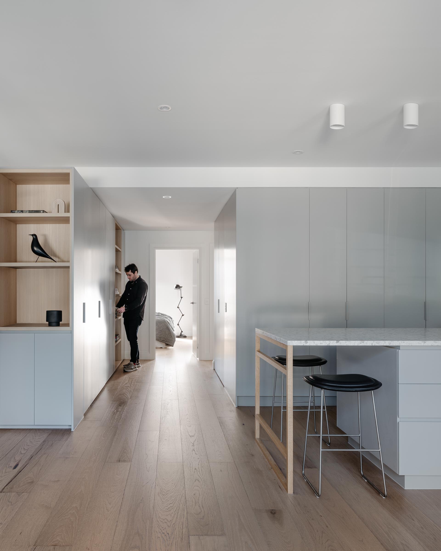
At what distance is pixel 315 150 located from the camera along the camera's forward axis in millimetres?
3842

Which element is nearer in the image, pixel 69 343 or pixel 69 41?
pixel 69 41

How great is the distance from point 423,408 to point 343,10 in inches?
85.6

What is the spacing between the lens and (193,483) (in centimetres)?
252

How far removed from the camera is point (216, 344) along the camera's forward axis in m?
5.97

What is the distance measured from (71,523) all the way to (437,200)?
4.44 metres

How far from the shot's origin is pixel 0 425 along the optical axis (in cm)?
354

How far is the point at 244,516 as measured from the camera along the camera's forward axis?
2.14 metres

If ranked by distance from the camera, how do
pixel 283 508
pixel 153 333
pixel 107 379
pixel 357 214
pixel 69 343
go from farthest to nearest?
pixel 153 333 → pixel 107 379 → pixel 357 214 → pixel 69 343 → pixel 283 508

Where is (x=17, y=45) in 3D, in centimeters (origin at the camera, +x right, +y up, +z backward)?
(-107, 121, -216)

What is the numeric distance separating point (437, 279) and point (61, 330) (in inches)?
151

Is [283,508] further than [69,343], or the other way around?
[69,343]

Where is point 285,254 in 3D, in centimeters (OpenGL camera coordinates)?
(69, 22, -433)

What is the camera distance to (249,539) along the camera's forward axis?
6.35ft

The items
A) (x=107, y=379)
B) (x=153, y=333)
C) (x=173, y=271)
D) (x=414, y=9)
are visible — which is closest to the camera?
(x=414, y=9)

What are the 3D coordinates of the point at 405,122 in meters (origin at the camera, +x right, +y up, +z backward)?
(1.29, 1.07, -2.87)

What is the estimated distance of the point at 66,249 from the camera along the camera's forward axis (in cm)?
405

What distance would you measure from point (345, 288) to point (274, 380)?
1.28 meters

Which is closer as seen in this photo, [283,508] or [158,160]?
[283,508]

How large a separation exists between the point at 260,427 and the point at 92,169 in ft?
10.1

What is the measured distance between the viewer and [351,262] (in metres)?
4.37

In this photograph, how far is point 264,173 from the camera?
440cm

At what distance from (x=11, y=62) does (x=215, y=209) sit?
10.7 feet
